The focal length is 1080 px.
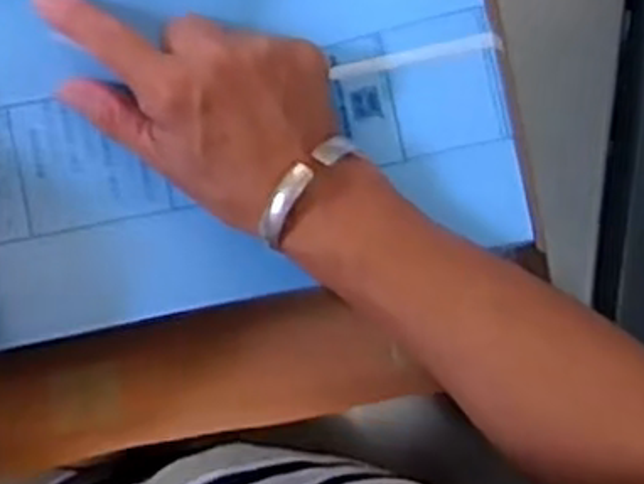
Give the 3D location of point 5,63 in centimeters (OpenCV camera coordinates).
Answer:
(-15.8, -8.9, 53.8)

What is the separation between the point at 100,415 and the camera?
1.828 ft

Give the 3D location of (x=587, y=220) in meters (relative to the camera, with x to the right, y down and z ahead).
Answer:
(0.155, -0.013, 0.630)

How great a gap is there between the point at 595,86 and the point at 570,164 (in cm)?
4.8

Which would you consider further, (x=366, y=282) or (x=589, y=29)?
(x=589, y=29)

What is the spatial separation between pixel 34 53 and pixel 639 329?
359 millimetres

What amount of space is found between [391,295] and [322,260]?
3.6cm

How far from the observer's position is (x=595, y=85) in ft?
2.097

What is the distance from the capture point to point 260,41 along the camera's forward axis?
50.8 centimetres

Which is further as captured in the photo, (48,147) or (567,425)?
(48,147)

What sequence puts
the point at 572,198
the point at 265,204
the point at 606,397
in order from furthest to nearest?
1. the point at 572,198
2. the point at 265,204
3. the point at 606,397

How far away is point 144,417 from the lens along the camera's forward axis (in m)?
0.564

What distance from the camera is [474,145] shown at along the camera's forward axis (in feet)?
1.767

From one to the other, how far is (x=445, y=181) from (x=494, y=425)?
0.126m

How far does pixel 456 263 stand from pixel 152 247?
0.509ft

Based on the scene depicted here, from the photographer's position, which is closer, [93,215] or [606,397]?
[606,397]

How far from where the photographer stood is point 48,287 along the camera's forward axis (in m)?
0.537

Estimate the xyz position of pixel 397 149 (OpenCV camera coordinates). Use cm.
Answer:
(3.8, -4.7, 54.9)

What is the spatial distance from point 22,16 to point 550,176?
0.324 meters

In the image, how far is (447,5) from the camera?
21.37 inches

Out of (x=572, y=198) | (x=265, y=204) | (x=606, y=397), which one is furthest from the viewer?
(x=572, y=198)

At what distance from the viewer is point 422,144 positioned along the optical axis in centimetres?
54.6

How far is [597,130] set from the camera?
632 mm
